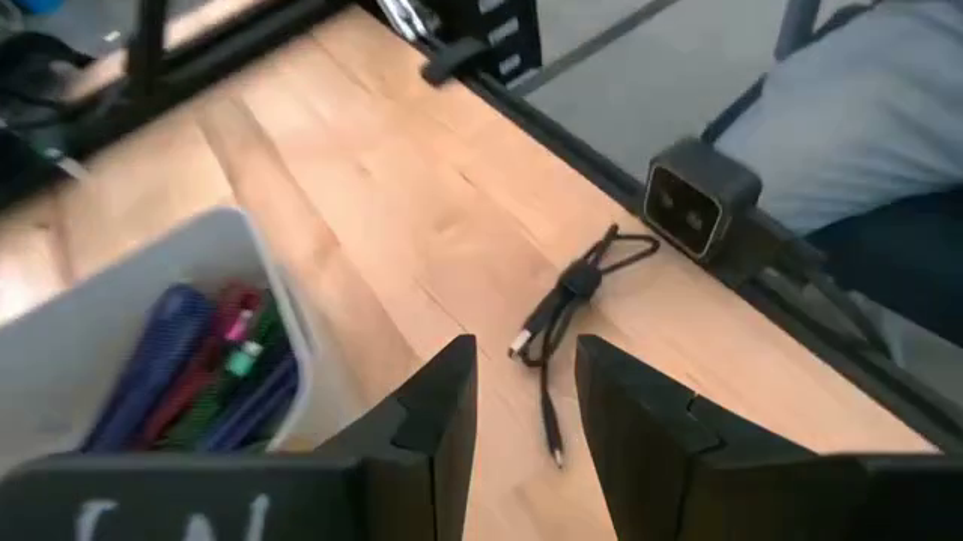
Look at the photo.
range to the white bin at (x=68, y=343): 9.8 in
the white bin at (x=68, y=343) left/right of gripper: Left
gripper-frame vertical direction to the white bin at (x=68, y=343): Down
